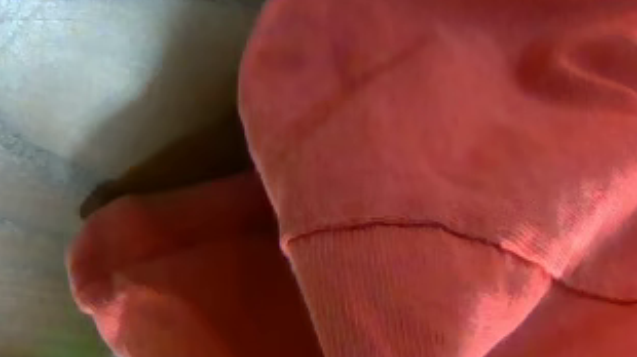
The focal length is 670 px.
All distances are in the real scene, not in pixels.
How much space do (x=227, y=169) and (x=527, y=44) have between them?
82mm

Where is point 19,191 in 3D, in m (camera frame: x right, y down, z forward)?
(-0.072, 0.004, 0.171)

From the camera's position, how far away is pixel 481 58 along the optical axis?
15.8 cm

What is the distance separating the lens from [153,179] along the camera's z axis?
0.175 metres

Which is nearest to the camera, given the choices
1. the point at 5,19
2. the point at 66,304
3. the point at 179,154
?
the point at 5,19

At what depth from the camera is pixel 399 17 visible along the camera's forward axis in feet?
0.493

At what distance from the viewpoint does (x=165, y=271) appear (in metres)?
0.167

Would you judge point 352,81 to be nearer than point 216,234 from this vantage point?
Yes

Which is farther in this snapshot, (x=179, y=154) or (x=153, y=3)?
(x=179, y=154)

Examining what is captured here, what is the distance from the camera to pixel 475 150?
0.157 meters

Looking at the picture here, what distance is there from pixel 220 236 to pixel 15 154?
5.1 centimetres

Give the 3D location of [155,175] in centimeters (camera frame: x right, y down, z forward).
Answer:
(-4.0, -0.1, 17.4)

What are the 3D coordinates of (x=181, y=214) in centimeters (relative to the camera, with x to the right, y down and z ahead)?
(-3.4, 0.9, 17.5)

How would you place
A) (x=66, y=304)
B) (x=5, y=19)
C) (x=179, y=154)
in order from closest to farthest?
1. (x=5, y=19)
2. (x=179, y=154)
3. (x=66, y=304)

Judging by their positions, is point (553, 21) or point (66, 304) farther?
point (66, 304)

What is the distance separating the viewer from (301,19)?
146mm

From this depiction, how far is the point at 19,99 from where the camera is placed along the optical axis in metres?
0.157

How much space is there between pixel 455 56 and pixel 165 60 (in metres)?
0.066

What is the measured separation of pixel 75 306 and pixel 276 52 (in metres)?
0.101

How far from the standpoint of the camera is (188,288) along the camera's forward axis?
16.3cm

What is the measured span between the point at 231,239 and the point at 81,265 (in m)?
0.037

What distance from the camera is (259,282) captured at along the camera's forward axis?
0.165 m
